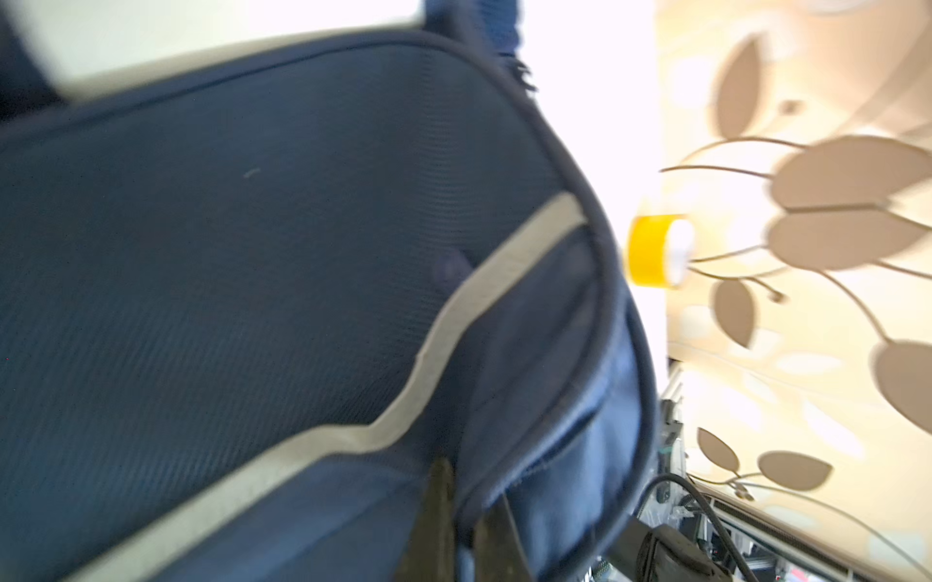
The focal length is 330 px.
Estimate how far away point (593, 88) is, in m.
0.349
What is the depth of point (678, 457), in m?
0.604
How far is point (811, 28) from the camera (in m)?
0.347
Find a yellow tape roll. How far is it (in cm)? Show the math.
Pixel: (661, 239)
Endpoints: (660, 215), (660, 287)
Size in pixels = 287 − 215 = 72 px
Physical size ≈ 8.4 cm
Distance from the camera = focal length × physical size ÷ size in pixels = 330 × 8.4 ÷ 72 = 38.5 cm
